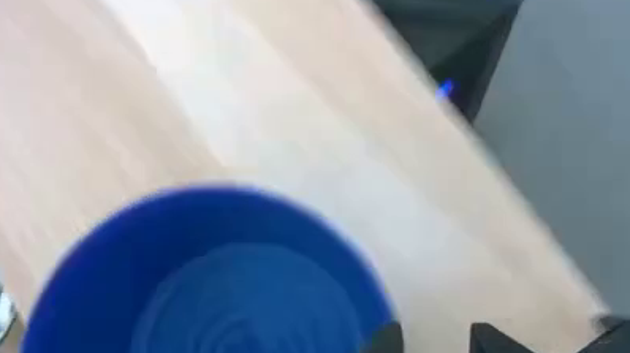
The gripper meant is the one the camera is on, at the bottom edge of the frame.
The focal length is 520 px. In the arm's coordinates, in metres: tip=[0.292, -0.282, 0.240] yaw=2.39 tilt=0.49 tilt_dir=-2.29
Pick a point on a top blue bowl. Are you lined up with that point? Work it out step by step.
Top blue bowl: pixel (214, 304)
Spot straight below the gripper: (417, 329)
Gap right in the picture ≈ -0.073 m
Gap up in the picture ≈ 0.009 m
Picture right, in the arm's axes = (cos(yaw), sin(yaw)) = (cos(2.39), sin(2.39)) = (-0.731, 0.683)
Picture up, in the arm's axes = (-sin(yaw), cos(yaw)) = (-0.683, -0.731)
Move = gap right × picture right + gap up × picture up = -0.073 × (-0.731, 0.683) + 0.009 × (-0.683, -0.731) = (0.047, -0.056) m
Target = tip + move = (0.292, -0.282) + (0.047, -0.056) = (0.339, -0.338) m
Length of the move = √(0.047² + (-0.056)²) = 0.073 m
Lined up (within 0.02 m)? 0.073 ≥ 0.02, so no
